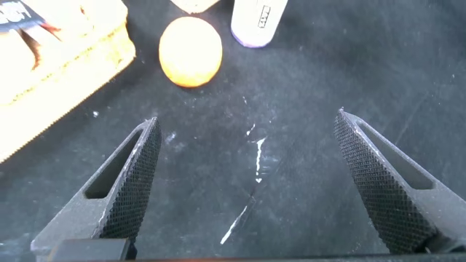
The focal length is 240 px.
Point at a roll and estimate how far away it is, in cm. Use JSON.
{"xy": [256, 20], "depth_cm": 29.5}
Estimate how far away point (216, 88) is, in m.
0.31
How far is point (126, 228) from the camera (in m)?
0.08
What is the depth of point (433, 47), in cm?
40.9
